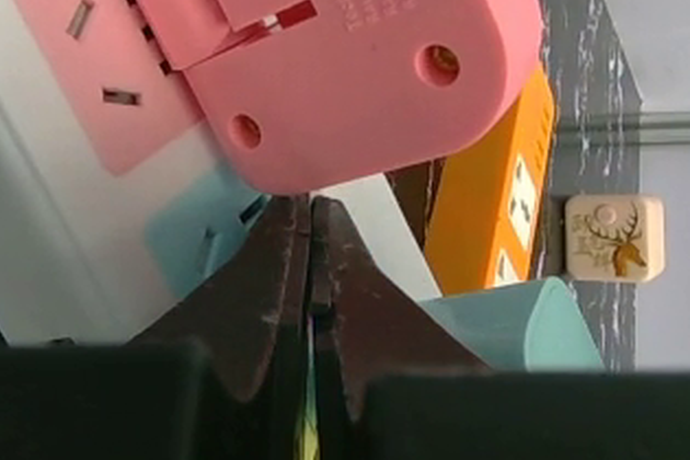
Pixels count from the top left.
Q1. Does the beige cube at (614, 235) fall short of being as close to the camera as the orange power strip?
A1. Yes

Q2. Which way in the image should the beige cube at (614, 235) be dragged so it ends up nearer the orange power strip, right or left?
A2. Left

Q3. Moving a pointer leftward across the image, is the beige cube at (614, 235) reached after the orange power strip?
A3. No

